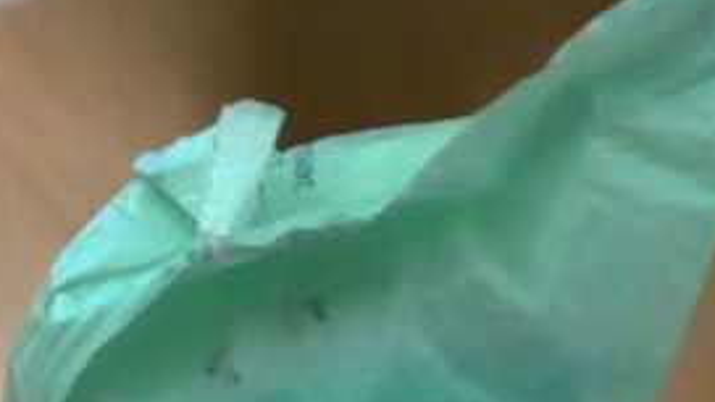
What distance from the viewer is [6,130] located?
15.4cm

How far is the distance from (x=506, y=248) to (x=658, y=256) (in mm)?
14

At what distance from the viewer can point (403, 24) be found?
157 millimetres

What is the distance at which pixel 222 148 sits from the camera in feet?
0.288

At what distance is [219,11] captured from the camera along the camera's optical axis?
6.09 inches

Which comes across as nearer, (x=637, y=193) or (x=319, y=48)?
(x=637, y=193)

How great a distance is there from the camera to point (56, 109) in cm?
15.4

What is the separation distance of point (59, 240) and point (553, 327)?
0.353 ft

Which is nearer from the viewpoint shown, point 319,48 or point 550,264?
point 550,264

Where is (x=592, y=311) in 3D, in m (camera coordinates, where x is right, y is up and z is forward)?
(0.021, -0.010, 0.075)

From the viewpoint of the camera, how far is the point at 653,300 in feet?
0.251

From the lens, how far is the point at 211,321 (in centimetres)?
7.8

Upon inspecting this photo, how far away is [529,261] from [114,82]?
0.101 meters

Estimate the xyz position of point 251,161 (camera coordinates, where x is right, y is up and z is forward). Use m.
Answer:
(-0.010, 0.004, 0.086)

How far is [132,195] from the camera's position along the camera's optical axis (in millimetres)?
95

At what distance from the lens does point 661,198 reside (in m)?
0.075

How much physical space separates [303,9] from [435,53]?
0.025 metres

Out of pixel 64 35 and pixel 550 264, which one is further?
pixel 64 35

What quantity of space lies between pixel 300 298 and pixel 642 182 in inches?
1.28

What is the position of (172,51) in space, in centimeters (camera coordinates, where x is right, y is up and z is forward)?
(-3.2, 2.6, 15.5)
